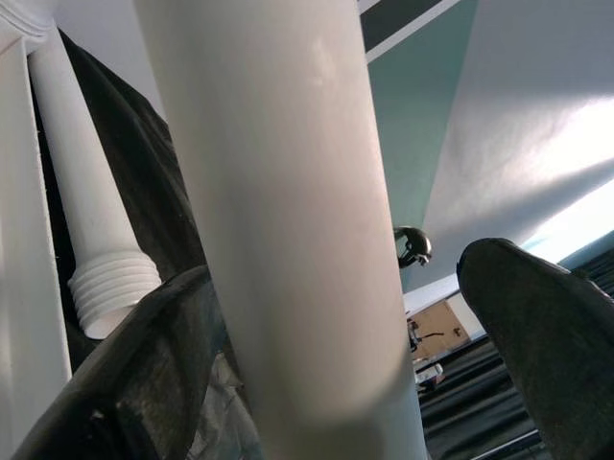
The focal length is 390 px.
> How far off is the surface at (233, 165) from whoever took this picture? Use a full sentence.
Seen from the camera, the surface at (233, 165) lies at a depth of 6.3 cm.
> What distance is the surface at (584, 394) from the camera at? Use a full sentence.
Along the camera's viewing axis, the surface at (584, 394) is 6.2 cm out.
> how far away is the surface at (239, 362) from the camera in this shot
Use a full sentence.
Seen from the camera, the surface at (239, 362) lies at a depth of 8.0 cm.
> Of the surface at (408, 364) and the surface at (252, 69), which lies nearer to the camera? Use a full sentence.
In this photo, of the surface at (408, 364) and the surface at (252, 69), the one closer to the camera is the surface at (252, 69).
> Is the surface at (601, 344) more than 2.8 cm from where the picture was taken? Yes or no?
yes
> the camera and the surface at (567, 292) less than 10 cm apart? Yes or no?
yes
